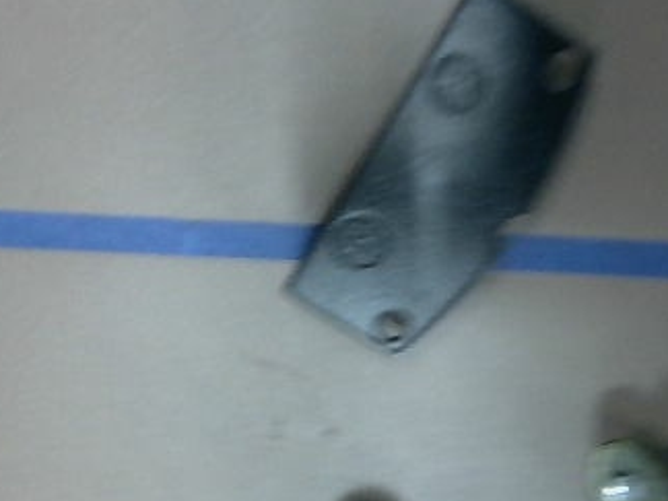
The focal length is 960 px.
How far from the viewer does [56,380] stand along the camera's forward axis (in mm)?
275

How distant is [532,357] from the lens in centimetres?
25.3

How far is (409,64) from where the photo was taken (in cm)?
23.6

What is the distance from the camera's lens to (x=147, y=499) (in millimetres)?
283

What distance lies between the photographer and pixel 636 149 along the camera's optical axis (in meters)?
0.23

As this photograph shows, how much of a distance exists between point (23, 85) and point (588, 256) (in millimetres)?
148

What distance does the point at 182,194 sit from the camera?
255mm

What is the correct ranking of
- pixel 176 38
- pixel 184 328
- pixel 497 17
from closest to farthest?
pixel 497 17 < pixel 176 38 < pixel 184 328

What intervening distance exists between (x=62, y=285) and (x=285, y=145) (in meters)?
0.07

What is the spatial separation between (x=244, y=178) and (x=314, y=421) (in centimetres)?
7.0

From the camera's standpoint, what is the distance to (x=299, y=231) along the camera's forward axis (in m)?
0.25

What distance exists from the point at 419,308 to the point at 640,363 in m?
0.06

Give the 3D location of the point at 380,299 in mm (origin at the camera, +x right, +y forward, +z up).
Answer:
(12, 245, -13)

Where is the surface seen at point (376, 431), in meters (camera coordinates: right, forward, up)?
(0.012, 0.266, -0.051)

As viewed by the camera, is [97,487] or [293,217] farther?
[97,487]

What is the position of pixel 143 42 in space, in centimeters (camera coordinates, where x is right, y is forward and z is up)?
(-4.6, 24.5, 5.1)

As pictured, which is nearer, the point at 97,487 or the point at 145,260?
the point at 145,260

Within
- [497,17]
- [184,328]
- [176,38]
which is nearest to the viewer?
[497,17]

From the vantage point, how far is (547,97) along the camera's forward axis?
0.23m

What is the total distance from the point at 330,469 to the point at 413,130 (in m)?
0.10

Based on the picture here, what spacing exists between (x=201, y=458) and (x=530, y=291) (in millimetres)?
105

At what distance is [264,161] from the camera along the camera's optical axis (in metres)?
0.25

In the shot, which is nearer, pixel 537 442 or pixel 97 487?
pixel 537 442
